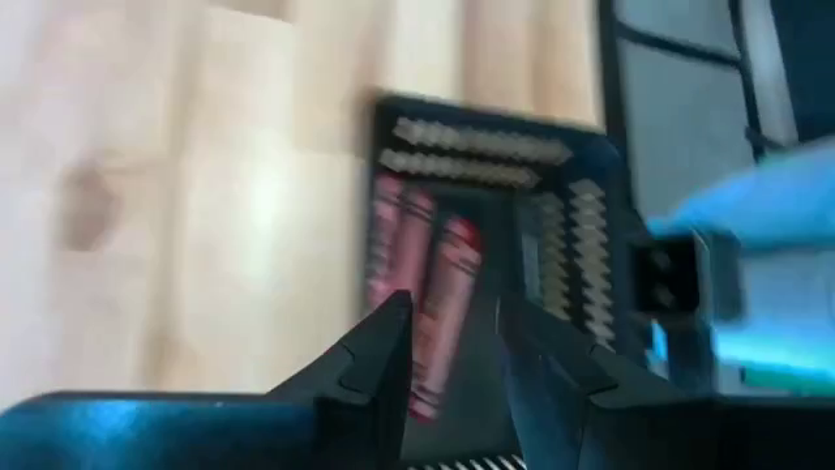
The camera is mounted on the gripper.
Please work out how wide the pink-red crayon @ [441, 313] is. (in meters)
Approx. 0.021 meters
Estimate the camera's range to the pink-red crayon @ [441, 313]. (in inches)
Approx. 7.5 inches
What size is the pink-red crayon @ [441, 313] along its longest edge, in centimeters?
Approx. 9.2 centimeters
